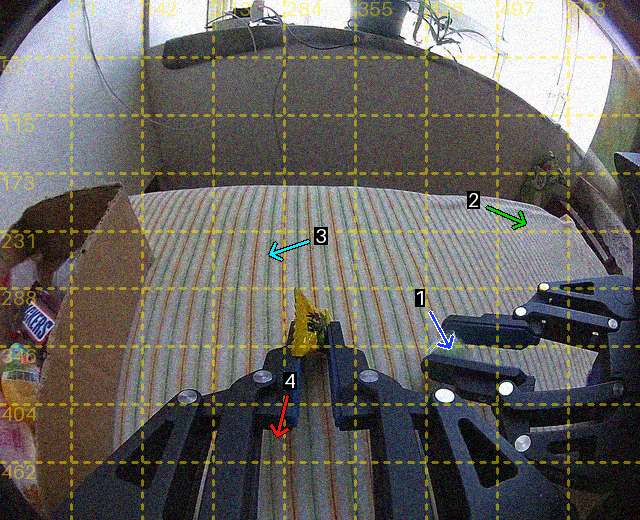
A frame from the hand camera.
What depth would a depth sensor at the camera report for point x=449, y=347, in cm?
That's 11.0 cm.
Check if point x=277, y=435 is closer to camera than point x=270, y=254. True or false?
True
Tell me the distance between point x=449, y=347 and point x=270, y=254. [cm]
That's roughly 12.4 cm.
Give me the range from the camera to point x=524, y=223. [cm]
22.9 cm or so.
